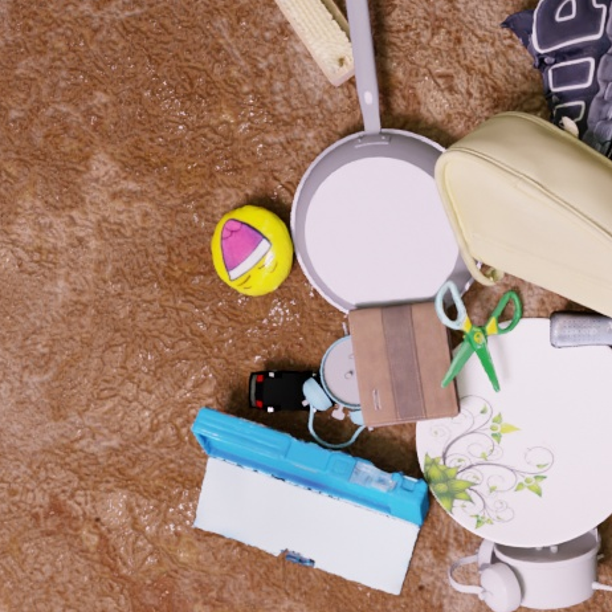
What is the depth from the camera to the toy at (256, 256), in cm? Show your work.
Edges: (251, 205), (251, 296)
Actual size parallel to the image plane ~ 9.4 cm
Size in the image = 296 - 205 = 91 px
Focal length ~ 1220 px
Distance from the camera = focal length * actual size / size in the image = 1220 * 9.4 / 91 = 126.0 cm
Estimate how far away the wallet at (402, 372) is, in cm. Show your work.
Edges: (394, 304), (412, 422)
Actual size parallel to the image plane ~ 11.8 cm
Size in the image = sqrt((412 - 394)**2 + (422 - 304)**2) = 119 px
Distance from the camera = focal length * actual size / size in the image = 1220 * 11.8 / 119 = 121.0 cm
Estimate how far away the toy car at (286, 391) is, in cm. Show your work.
Edges: (248, 399), (333, 399)
Actual size parallel to the image plane ~ 8.9 cm
Size in the image = 333 - 248 = 85 px
Distance from the camera = focal length * actual size / size in the image = 1220 * 8.9 / 85 = 127.7 cm
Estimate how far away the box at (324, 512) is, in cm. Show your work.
Edges: (191, 432), (427, 511)
Actual size parallel to the image plane ~ 25.9 cm
Size in the image = sqrt((427 - 191)**2 + (511 - 432)**2) = 249 px
Distance from the camera = focal length * actual size / size in the image = 1220 * 25.9 / 249 = 126.9 cm
